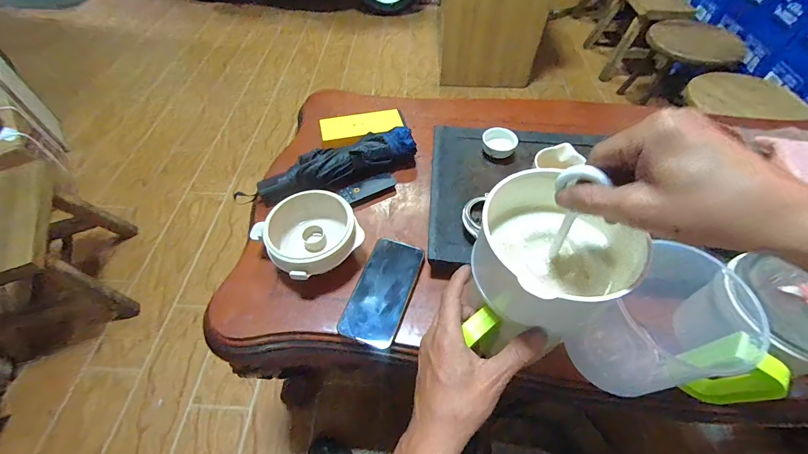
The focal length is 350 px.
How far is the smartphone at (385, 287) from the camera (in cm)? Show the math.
Edge pixels: (403, 243), (361, 342)
Actual size parallel to the image plane ≈ 15.0 cm
Size in pixels = √((403 − 361)² + (342 − 243)²) = 108 px
Depth = focal length × actual size / size in pixels = 350 × 15.0 / 108 = 48.6 cm
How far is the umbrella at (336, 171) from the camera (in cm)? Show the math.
Edge pixels: (234, 195), (415, 144)
Actual size parallel to the image plane ≈ 31.4 cm
Size in pixels = √((415 − 234)² + (195 − 144)²) = 188 px
Depth = focal length × actual size / size in pixels = 350 × 31.4 / 188 = 58.5 cm
